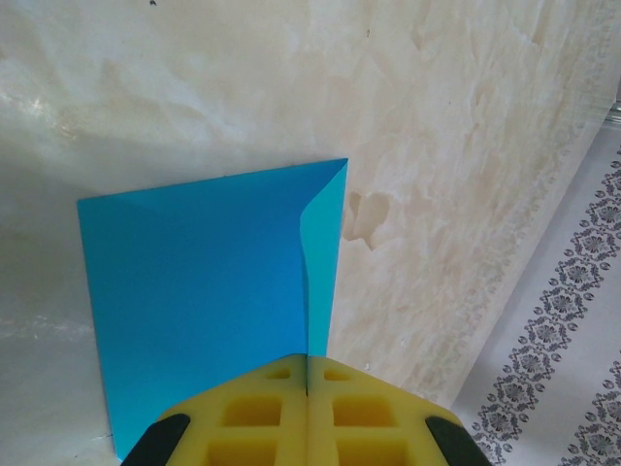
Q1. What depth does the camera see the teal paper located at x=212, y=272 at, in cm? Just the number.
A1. 12

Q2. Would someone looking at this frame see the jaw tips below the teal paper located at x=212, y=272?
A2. yes

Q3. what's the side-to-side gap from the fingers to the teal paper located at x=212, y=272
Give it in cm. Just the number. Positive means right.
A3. -3

